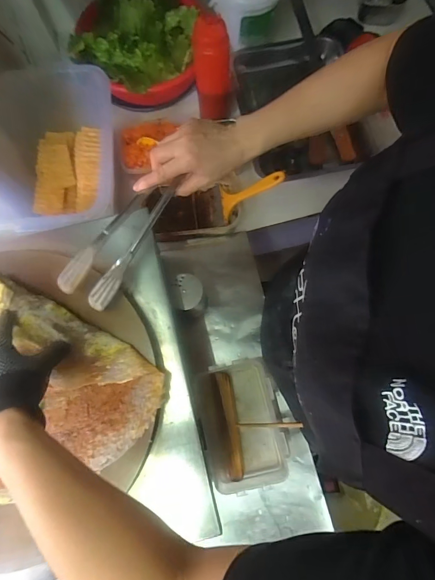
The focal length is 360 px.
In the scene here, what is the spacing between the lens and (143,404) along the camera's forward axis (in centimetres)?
45.2

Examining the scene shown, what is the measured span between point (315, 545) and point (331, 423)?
75 millimetres

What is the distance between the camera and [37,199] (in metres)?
0.719

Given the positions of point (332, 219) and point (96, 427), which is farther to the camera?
point (96, 427)

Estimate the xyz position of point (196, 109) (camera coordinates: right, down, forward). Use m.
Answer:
(-0.050, -0.429, 0.837)

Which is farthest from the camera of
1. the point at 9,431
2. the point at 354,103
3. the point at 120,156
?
the point at 120,156

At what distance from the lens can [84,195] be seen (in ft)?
2.246

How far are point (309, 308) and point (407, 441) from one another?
0.429ft

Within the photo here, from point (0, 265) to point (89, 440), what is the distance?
271mm

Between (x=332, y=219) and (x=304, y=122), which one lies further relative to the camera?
(x=304, y=122)

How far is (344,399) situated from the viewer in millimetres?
246

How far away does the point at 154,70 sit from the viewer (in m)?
0.711

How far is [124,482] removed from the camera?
0.431 m

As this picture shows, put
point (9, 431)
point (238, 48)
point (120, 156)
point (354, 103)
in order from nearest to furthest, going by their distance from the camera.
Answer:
1. point (9, 431)
2. point (354, 103)
3. point (120, 156)
4. point (238, 48)

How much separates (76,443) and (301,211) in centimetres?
59.1

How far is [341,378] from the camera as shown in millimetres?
255

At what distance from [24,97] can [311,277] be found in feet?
2.342

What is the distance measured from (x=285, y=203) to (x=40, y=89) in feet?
1.826

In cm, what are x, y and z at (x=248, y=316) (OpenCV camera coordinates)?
(6.0, 5.1, 67.9)

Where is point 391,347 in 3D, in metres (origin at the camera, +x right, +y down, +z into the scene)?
(0.116, 0.038, 0.238)

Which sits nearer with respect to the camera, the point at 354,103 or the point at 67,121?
the point at 354,103

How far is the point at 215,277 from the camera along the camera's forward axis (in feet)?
2.310

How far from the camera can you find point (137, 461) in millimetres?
439
